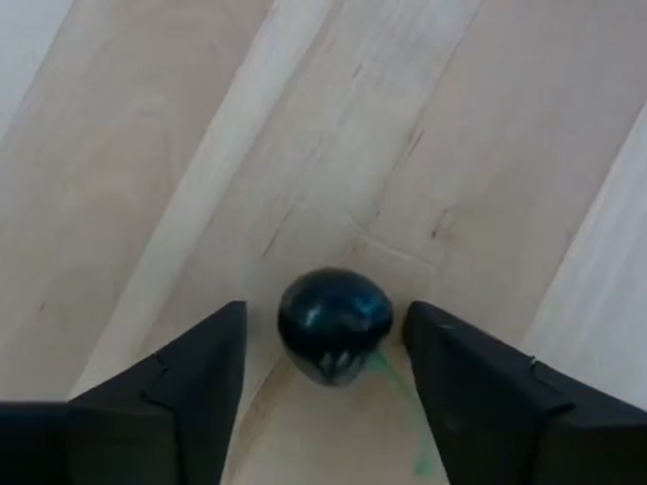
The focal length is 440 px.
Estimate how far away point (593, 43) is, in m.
0.11
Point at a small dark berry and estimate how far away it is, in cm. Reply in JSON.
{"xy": [336, 324], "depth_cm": 9.3}
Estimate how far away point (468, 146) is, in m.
0.11
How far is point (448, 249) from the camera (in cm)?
10.8
